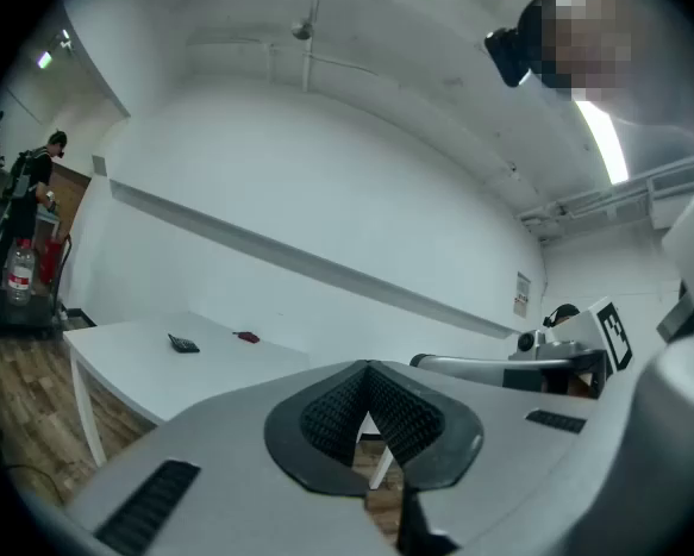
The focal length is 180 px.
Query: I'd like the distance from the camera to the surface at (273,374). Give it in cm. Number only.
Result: 83.0
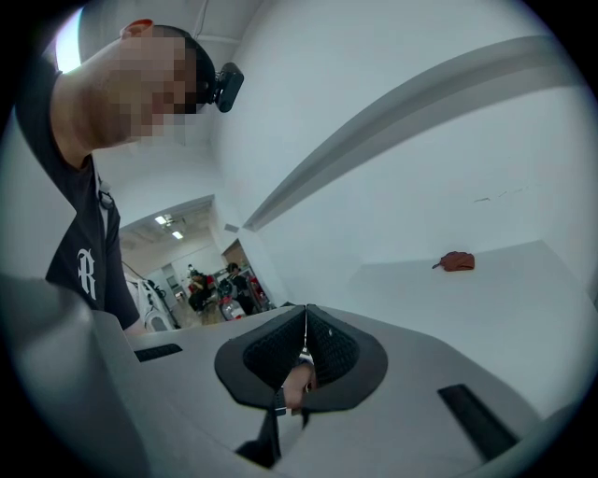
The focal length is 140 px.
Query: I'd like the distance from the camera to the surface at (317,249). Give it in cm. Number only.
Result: 105.6
